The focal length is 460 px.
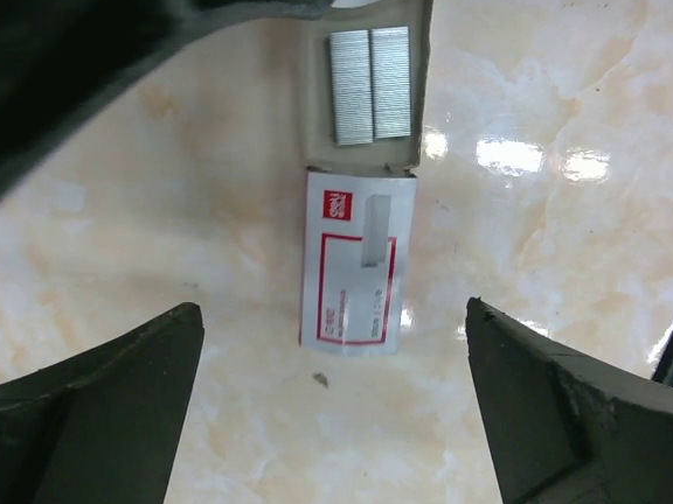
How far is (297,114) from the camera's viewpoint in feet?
0.53

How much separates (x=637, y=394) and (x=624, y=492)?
0.02 m

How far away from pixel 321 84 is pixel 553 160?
3.35 inches

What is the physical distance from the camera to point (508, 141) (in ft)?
0.53

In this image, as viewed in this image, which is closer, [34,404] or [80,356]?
[34,404]

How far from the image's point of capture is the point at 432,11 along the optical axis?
0.486 feet

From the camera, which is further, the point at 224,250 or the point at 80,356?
the point at 224,250

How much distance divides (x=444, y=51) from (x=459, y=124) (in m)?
0.02

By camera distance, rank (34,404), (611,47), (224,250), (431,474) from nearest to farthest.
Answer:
(34,404) → (611,47) → (224,250) → (431,474)

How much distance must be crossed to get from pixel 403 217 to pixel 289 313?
65 mm

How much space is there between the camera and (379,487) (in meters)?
0.22

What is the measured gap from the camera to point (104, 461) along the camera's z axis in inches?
3.42

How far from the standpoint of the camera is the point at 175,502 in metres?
0.23

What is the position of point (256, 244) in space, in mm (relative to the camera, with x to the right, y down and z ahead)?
(-32, -3, 181)

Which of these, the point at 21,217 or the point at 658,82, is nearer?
the point at 658,82

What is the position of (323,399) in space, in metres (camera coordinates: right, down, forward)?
(-0.006, 0.066, 0.204)

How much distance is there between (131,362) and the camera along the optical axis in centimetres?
9.8

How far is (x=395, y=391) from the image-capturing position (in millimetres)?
199

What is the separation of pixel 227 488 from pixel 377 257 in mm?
152

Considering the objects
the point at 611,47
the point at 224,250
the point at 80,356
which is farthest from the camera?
the point at 224,250

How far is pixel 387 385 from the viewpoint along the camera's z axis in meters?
0.20

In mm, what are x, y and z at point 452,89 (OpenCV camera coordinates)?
(40, -55, 156)

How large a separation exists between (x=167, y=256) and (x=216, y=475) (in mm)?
118
